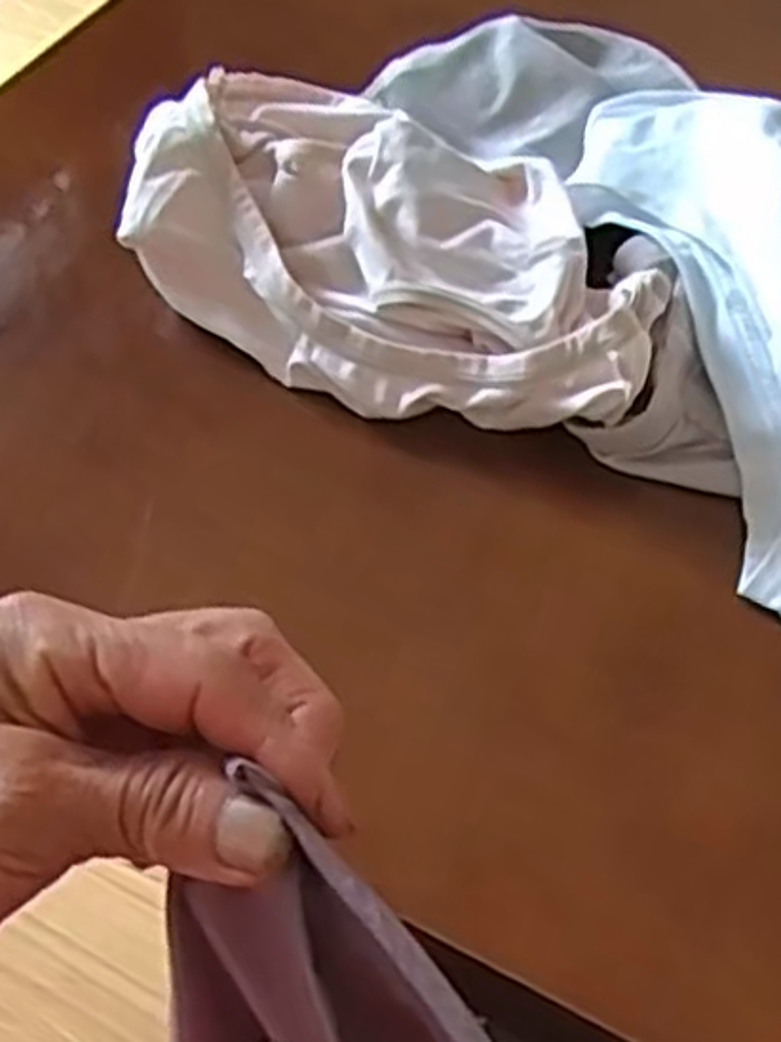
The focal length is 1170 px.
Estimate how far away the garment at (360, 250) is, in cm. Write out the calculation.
Edges: (129, 173), (650, 358)
Real span: about 24.0 cm
Apparent span = sqrt((650 - 129)^2 + (358 - 173)^2) = 553 px
Distance = focal length * real span / apparent span = 1170 * 24.0 / 553 = 50.8 cm
